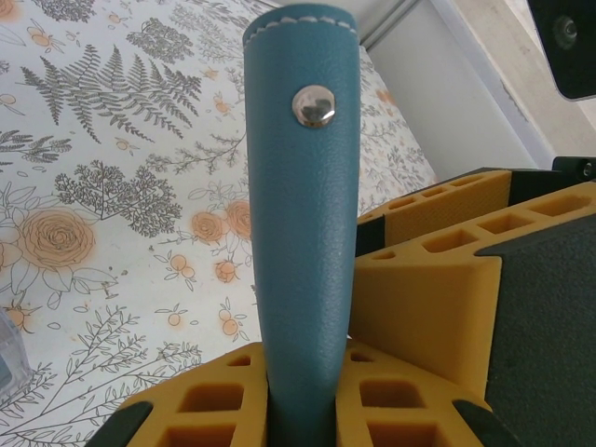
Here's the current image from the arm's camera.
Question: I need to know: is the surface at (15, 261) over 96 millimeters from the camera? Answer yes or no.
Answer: yes

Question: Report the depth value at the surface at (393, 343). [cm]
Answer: Somewhere near 8.0 centimeters.

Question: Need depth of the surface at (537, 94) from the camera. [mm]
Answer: 644 millimeters from the camera.

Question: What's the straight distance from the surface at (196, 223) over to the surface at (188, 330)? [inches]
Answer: Looks like 3.4 inches.

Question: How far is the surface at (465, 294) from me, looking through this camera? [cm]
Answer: Estimated at 6.6 centimeters.

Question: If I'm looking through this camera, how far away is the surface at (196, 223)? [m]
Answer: Around 0.295 meters.

